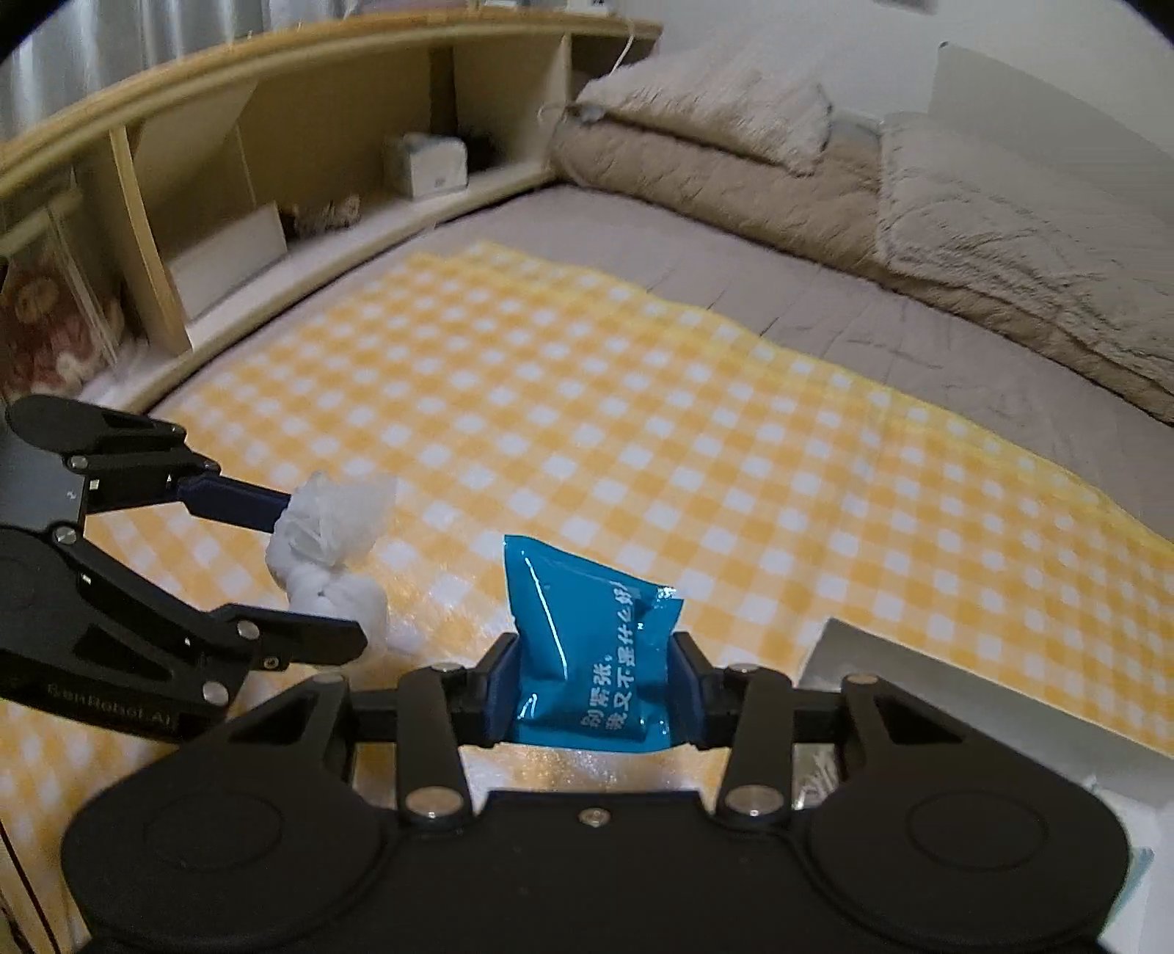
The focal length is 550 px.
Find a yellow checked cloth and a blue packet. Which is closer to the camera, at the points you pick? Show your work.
Yellow checked cloth: at (580, 412), depth ≈ 41.3 cm
Blue packet: at (593, 627), depth ≈ 13.4 cm
Compare the depths: 13.4 < 41.3
Answer: blue packet
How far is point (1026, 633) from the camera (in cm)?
27.7
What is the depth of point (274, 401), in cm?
39.1
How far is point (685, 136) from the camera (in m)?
0.687
